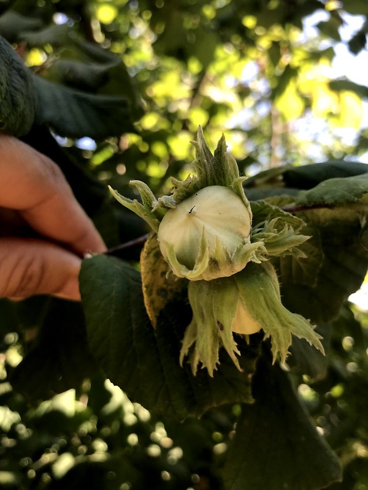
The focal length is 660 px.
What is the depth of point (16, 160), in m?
0.159
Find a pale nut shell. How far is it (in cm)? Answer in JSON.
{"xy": [208, 220], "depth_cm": 13.2}
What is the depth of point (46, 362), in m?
0.206
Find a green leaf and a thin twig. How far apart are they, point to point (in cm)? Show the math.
Green leaf: pixel (153, 346), depth ≈ 16.6 cm
Thin twig: pixel (127, 245), depth ≈ 18.3 cm
Difference across the image ≈ 2.7 cm
Depth difference = 18.3 - 16.6 = 1.7 cm
Distance = √(difference across the image² + depth difference²) = √(2.7² + 1.7²) = 3.2 cm
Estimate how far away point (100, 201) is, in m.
0.223
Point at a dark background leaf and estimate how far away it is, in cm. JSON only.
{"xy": [81, 111], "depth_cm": 20.6}
